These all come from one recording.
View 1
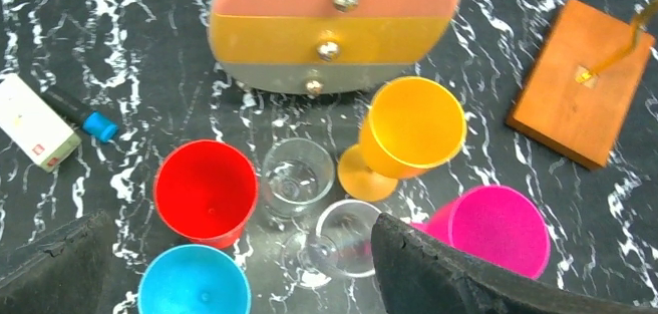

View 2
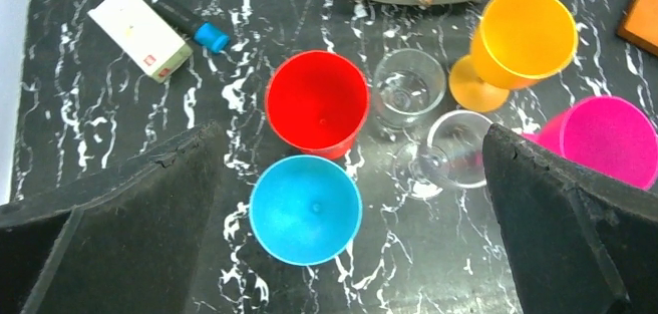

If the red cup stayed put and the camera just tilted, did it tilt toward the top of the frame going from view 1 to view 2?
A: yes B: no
B: no
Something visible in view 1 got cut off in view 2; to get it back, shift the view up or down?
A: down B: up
B: up
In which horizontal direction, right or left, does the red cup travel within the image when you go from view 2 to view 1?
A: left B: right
A: left
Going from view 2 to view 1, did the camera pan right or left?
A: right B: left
A: right
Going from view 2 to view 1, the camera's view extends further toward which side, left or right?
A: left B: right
B: right
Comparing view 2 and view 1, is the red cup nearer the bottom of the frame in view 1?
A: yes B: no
A: yes
